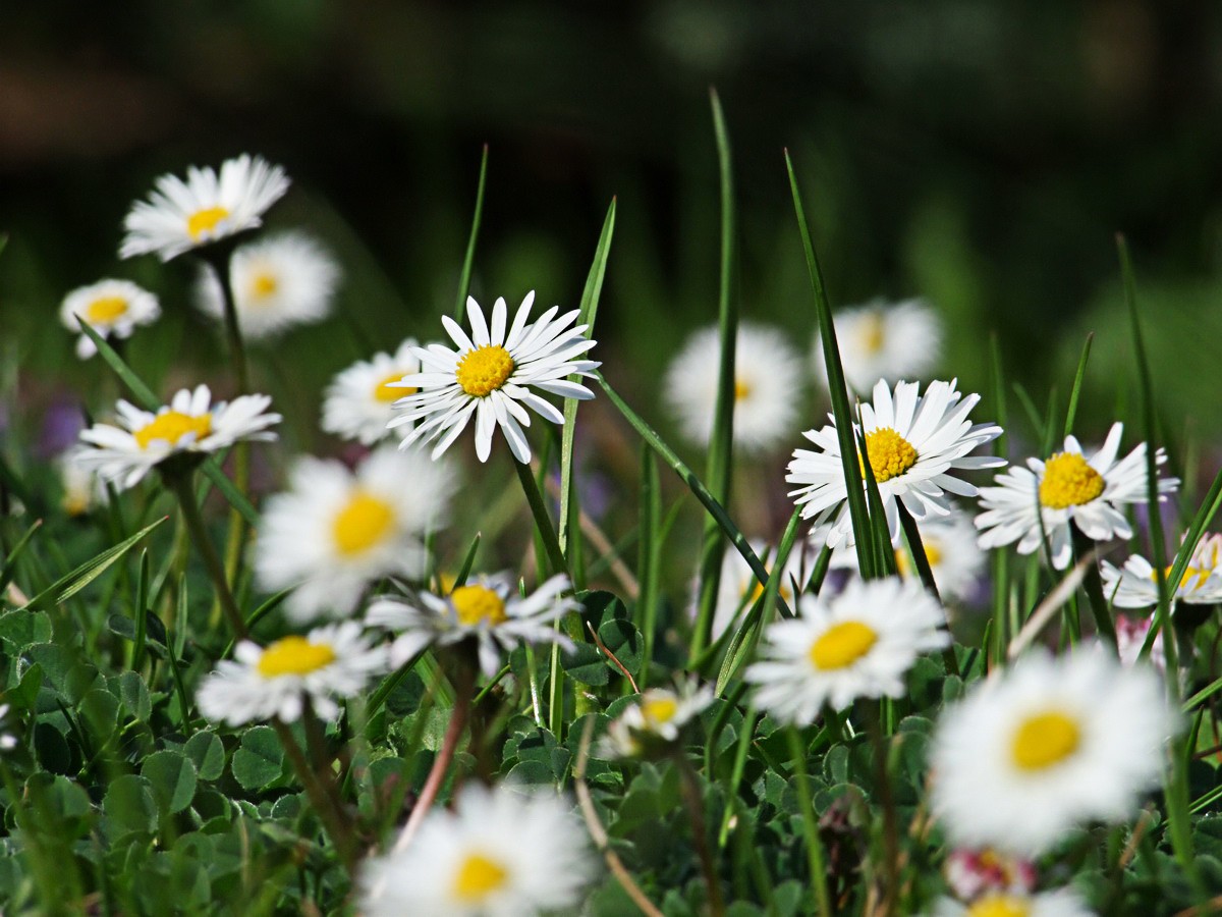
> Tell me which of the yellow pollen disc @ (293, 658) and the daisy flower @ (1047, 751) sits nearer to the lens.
daisy flower
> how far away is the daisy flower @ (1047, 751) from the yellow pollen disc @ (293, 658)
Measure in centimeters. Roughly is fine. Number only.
8
